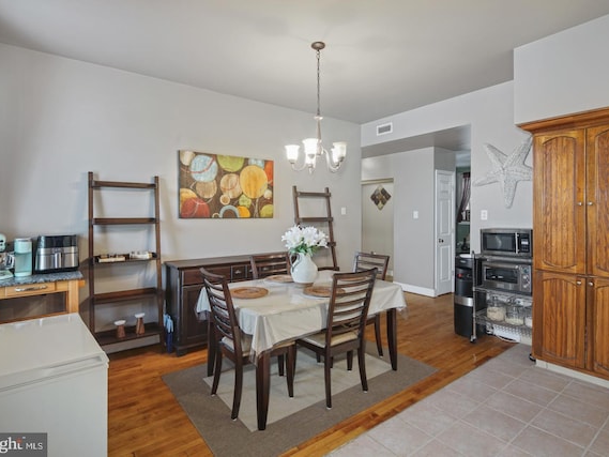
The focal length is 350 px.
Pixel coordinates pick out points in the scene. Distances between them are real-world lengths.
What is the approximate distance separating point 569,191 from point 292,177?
120 inches

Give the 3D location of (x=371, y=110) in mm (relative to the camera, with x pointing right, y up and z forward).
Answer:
(921, 1602, 4714)

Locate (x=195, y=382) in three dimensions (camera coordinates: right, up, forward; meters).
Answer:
(-0.88, -1.24, 2.84)

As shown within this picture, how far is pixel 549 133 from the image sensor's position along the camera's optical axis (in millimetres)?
2844

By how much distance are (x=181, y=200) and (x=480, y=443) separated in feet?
11.1

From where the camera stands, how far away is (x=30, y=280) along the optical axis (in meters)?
2.71

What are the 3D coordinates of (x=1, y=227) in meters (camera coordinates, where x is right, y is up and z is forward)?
(-2.53, 0.01, 3.01)

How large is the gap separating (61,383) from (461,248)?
22.0ft

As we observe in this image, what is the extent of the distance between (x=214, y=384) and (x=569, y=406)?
8.36 feet

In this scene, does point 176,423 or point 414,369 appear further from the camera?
point 414,369

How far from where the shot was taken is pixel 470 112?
402cm

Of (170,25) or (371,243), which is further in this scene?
(371,243)

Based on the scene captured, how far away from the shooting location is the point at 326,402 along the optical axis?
2.43m

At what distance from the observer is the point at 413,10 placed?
240 centimetres

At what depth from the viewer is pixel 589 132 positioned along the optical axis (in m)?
2.63

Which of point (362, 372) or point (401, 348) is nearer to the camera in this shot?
point (362, 372)

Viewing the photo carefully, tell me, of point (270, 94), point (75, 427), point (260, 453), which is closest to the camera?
point (75, 427)

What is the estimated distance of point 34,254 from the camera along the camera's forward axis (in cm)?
302

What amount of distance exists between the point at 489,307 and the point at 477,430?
1775 millimetres

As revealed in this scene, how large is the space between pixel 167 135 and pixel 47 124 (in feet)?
3.34

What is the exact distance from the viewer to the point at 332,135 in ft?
16.8

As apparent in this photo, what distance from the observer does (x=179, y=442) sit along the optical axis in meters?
2.11

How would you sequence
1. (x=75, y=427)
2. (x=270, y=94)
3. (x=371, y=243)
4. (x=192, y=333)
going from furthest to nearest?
(x=371, y=243), (x=270, y=94), (x=192, y=333), (x=75, y=427)
